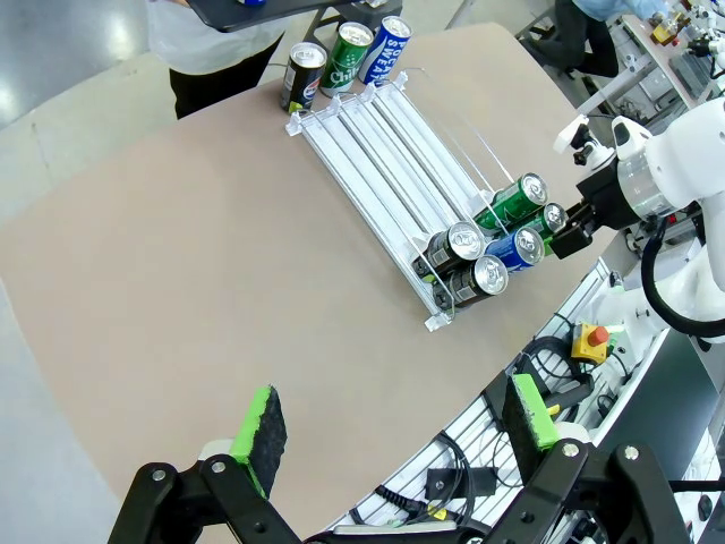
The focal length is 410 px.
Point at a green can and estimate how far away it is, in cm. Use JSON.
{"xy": [517, 201], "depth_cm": 55.2}
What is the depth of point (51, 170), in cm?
124.2
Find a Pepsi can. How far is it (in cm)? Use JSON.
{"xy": [519, 249], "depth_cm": 50.2}
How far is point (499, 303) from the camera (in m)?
0.643
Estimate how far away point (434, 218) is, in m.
0.633
